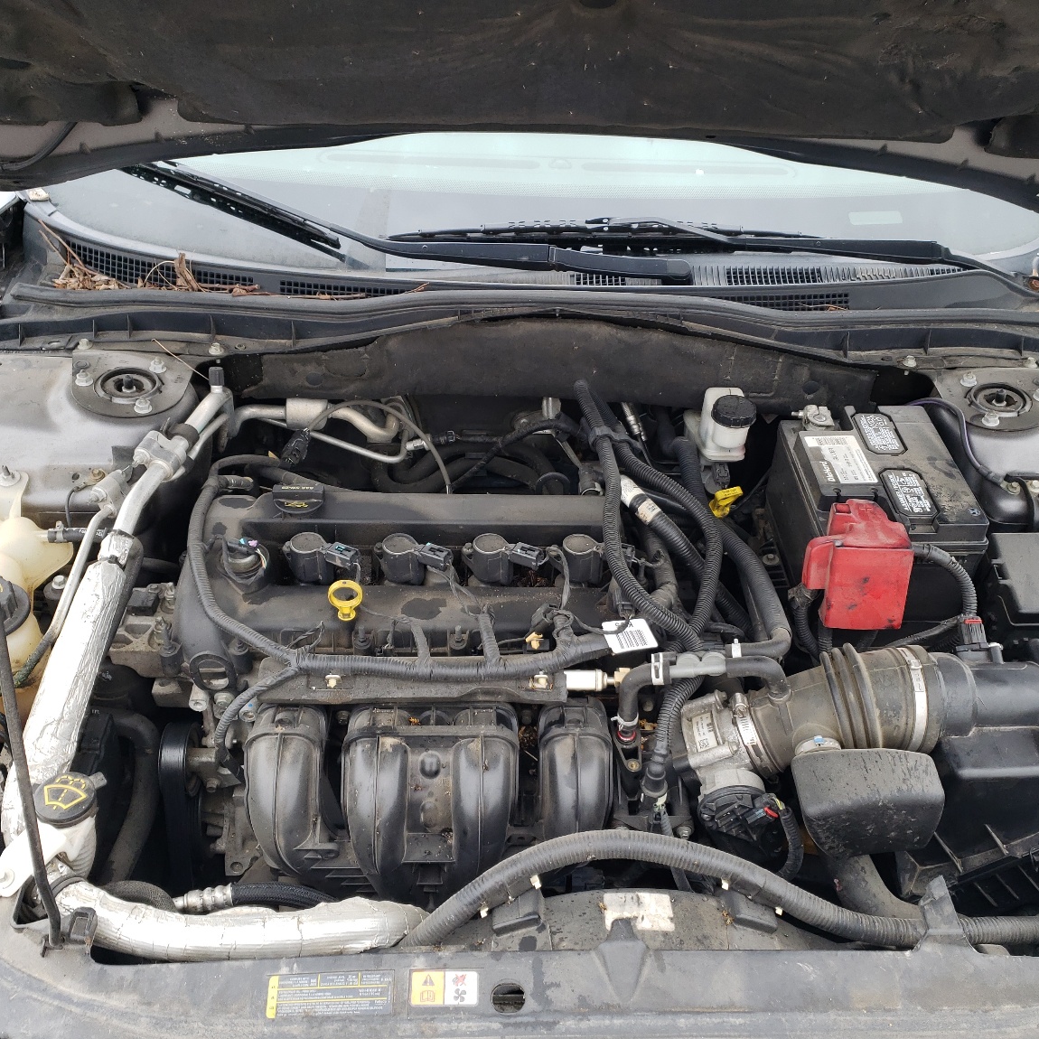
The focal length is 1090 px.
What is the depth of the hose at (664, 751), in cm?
103.4
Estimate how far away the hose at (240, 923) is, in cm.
88.0
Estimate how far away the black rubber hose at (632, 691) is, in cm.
103.4
